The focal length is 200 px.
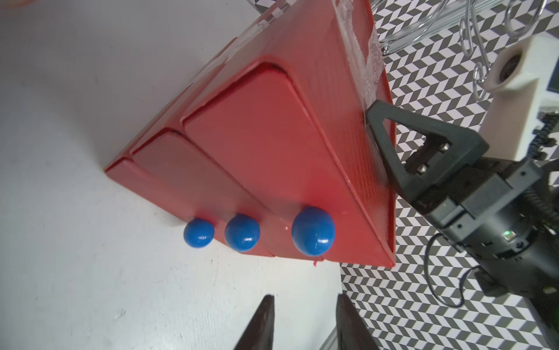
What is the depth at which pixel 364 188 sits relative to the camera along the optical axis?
0.130m

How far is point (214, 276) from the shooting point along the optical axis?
0.271 meters

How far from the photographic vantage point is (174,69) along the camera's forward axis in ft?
0.825

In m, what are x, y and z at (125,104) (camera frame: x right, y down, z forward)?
(-0.172, -0.076, 0.204)

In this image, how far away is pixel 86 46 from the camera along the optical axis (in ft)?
0.604

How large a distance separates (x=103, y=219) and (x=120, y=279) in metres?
0.056

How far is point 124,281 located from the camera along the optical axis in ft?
0.627

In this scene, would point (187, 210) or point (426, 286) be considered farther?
point (426, 286)

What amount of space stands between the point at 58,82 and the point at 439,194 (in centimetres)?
32.5

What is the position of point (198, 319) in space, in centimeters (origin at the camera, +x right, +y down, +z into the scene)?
(-11.6, 16.2, 24.8)

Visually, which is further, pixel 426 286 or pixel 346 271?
pixel 346 271

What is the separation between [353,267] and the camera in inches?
24.93

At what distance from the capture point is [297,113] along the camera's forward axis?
0.079 m

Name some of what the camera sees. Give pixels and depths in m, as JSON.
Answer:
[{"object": "top blue knob", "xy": [313, 231], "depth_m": 0.124}]

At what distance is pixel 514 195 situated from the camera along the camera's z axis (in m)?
0.127

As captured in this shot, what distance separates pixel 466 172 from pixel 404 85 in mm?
534

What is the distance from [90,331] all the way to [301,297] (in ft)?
1.162
